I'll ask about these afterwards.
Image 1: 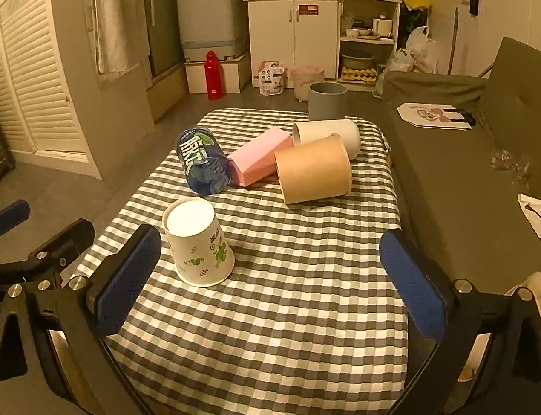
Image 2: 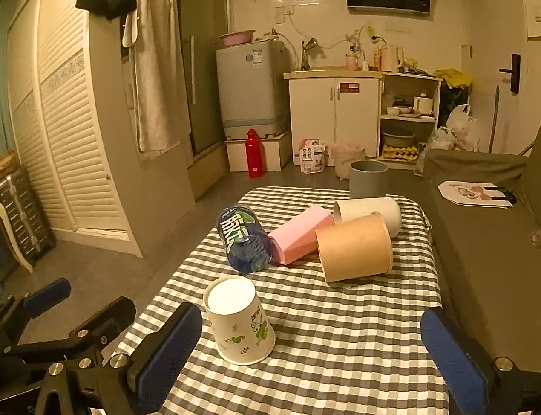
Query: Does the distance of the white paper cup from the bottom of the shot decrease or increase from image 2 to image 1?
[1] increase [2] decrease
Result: [1]
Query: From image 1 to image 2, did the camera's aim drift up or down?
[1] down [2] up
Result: [2]
